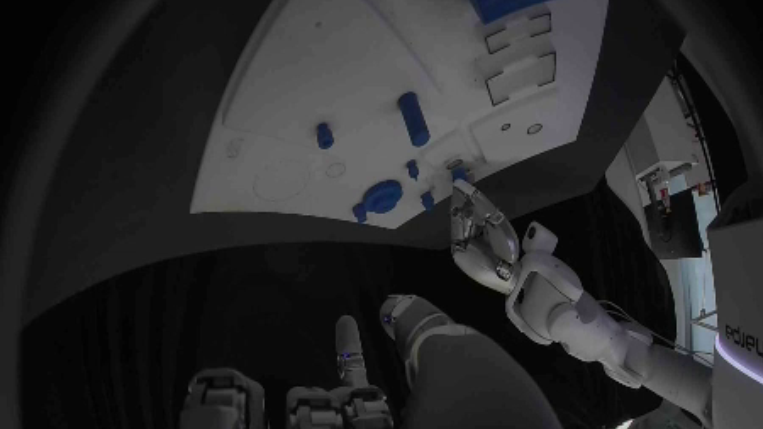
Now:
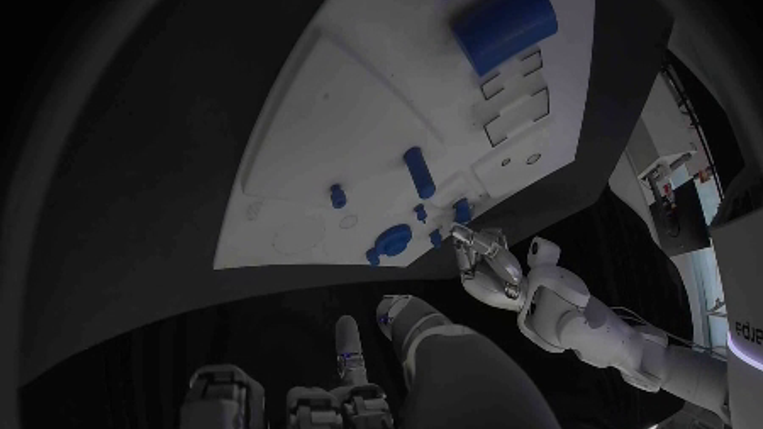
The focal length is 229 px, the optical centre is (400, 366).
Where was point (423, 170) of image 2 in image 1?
[418, 118]
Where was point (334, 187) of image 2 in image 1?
[321, 126]
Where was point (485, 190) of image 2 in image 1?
[482, 154]
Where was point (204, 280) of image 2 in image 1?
[180, 224]
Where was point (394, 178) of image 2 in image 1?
[386, 126]
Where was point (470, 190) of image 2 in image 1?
[466, 152]
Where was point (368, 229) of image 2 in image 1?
[356, 181]
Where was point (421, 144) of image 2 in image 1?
[417, 91]
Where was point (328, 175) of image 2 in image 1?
[315, 112]
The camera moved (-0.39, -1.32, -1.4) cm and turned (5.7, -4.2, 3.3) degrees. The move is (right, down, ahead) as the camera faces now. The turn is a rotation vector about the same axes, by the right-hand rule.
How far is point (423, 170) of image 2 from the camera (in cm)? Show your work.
In image 1: (418, 118)
Lens distortion: too large to triangulate
Estimated depth ≈ 18.4 cm
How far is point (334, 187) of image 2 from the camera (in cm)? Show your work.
In image 1: (321, 126)
Lens distortion: too large to triangulate
Estimated depth ≈ 18.6 cm
